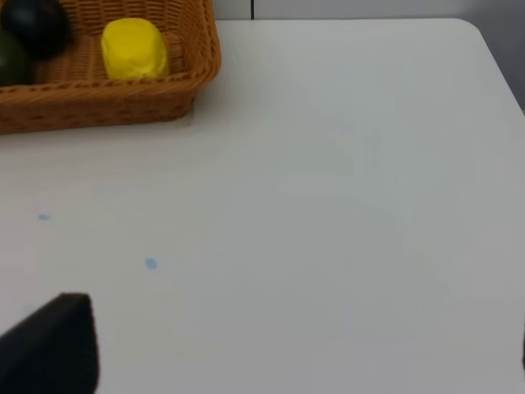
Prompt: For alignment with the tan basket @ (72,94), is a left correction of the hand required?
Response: Yes

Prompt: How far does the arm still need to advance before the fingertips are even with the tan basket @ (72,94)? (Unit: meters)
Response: 0.359

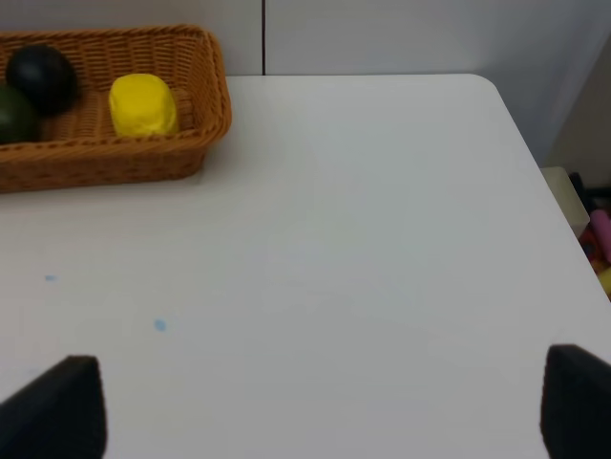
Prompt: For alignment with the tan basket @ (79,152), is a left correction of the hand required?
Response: Yes

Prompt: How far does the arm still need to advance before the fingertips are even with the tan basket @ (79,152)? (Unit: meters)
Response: 0.359

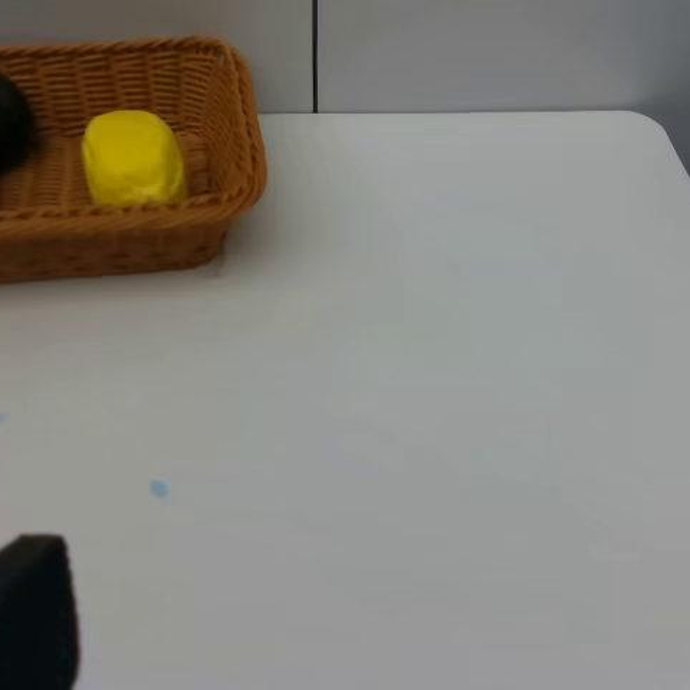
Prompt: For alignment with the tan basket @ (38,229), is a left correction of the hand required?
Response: Yes

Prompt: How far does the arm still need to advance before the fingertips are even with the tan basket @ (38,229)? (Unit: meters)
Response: 0.358

